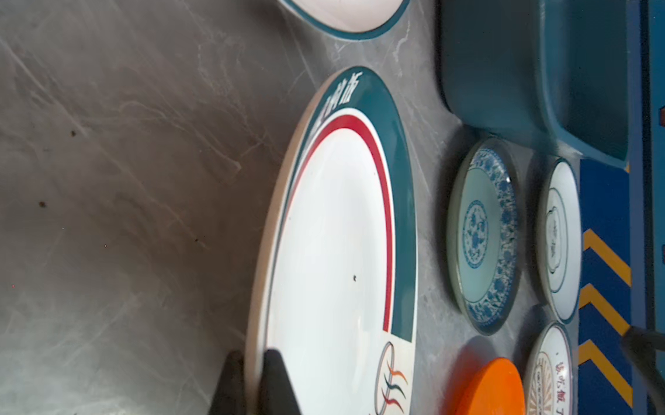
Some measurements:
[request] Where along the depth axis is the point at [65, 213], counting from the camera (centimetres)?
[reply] 11.7 cm
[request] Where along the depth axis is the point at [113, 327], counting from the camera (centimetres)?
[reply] 13.5 cm
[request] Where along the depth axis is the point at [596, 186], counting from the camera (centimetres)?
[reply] 76.1 cm
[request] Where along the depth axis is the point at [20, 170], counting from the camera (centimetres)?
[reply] 10.5 cm
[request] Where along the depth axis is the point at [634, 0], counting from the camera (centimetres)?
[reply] 73.1 cm
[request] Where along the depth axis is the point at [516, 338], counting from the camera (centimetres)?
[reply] 48.3 cm
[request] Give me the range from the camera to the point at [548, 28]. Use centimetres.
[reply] 53.3 cm
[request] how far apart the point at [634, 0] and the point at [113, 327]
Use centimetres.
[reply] 90.6 cm
